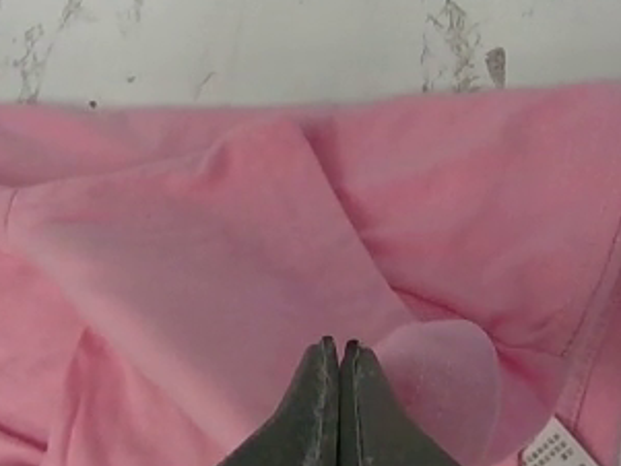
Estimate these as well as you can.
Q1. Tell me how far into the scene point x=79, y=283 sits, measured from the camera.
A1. 300 mm

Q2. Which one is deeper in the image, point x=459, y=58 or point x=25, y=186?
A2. point x=25, y=186

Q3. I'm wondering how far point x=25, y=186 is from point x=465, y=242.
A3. 208 mm

